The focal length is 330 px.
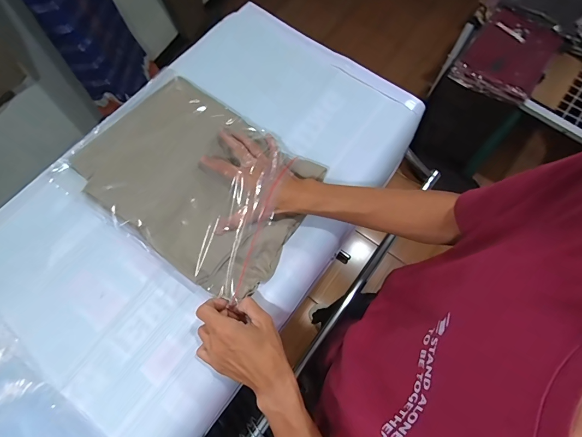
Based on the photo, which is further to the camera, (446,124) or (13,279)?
(446,124)

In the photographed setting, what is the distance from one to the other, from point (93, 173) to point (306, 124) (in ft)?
1.219

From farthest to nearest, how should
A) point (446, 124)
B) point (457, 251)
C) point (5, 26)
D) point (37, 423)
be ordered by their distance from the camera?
point (446, 124) → point (5, 26) → point (37, 423) → point (457, 251)

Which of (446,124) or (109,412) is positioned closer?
(109,412)

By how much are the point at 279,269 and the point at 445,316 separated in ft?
0.900

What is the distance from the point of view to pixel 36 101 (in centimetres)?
139.6

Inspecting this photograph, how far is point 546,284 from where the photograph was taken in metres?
0.208

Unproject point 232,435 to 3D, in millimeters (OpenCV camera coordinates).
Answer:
(-106, 396, 613)

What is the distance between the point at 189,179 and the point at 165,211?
0.219ft

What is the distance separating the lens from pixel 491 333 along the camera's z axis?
0.220 meters

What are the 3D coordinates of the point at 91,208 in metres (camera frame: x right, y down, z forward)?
(-0.318, -0.016, 0.535)

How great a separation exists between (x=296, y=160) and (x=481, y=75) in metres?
1.038

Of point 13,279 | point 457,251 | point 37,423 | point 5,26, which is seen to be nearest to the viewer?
point 457,251

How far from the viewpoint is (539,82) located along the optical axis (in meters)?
1.258

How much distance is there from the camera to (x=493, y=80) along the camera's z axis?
1205 mm

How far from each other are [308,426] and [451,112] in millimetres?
1605

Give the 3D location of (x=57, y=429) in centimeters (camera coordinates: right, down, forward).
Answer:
(-30.1, 27.1, 43.1)

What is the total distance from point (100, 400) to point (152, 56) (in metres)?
1.831

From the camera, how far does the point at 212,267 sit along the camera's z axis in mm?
501

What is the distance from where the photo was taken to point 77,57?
1.245 m

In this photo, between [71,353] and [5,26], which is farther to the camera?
[5,26]

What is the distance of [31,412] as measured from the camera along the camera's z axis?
1.443 feet

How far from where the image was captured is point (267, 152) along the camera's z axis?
55.5cm
